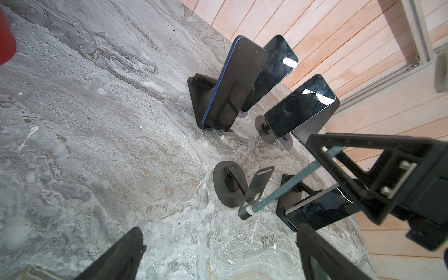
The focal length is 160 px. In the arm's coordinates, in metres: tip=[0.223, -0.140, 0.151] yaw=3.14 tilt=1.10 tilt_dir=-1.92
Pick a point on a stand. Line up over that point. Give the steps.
Stand: pixel (227, 187)
Where the gripper would land: (153, 240)
Gap right in the picture ≈ 0.116 m
Gap up in the picture ≈ 0.080 m
Picture right, in the arm's axes = (cos(yaw), sin(yaw)) = (cos(3.14), sin(3.14)) = (-1.000, 0.002)
Picture up, in the arm's axes = (-sin(yaw), cos(yaw)) = (-0.002, -1.000)
Move = gap right × picture right + gap up × picture up = 0.116 × (-1.000, 0.002) + 0.080 × (-0.002, -1.000) = (-0.116, -0.080) m
New position = tip + move = (0.223, -0.140) + (-0.116, -0.080) = (0.107, -0.220) m
Distance to move = √((-0.116)² + (-0.080)²) = 0.141 m
Lined up already (within 0.02 m)? 0.141 ≥ 0.02, so no
